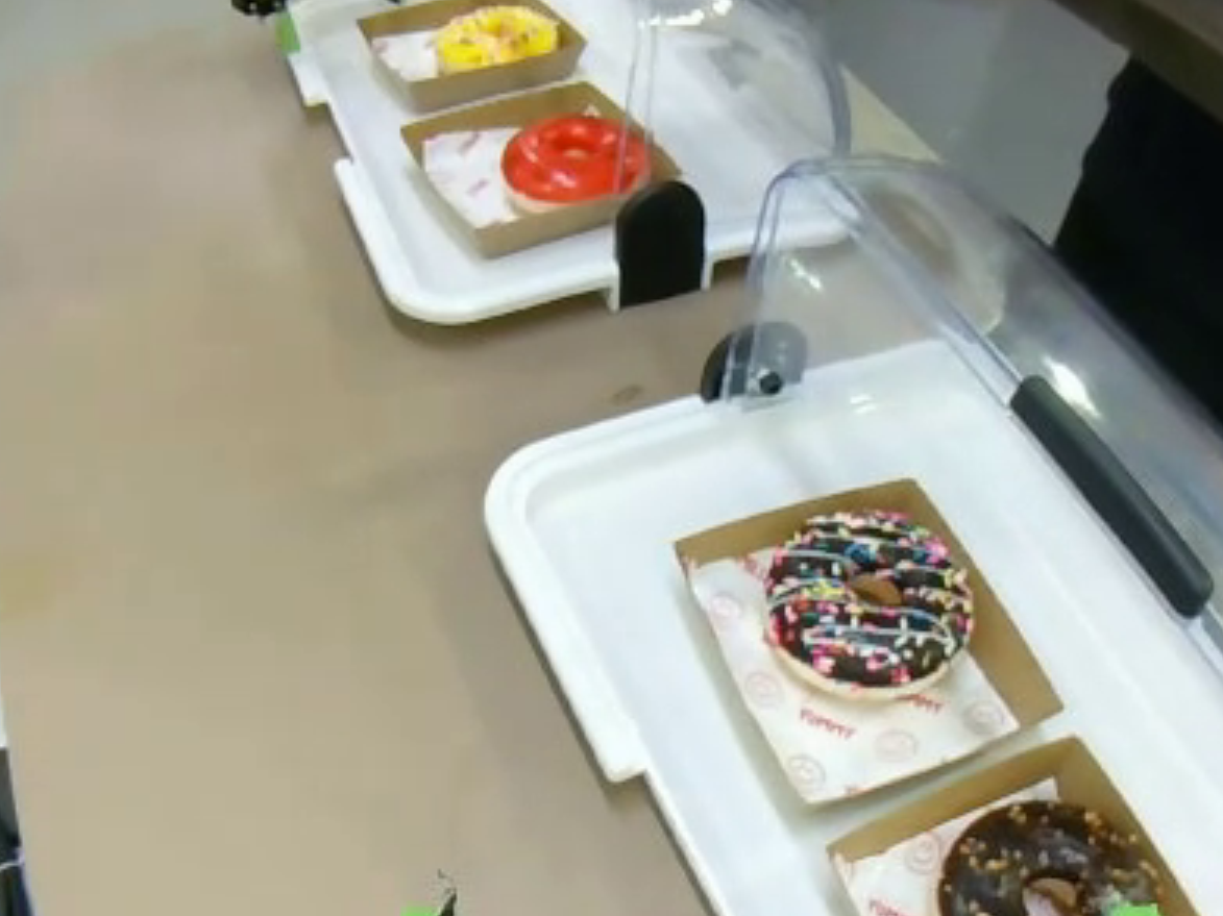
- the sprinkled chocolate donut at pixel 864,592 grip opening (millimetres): 91
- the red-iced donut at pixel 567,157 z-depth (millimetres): 664
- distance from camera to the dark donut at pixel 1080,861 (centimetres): 44.0
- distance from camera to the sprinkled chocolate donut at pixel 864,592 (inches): 19.5
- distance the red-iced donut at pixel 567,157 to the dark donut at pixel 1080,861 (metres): 0.513
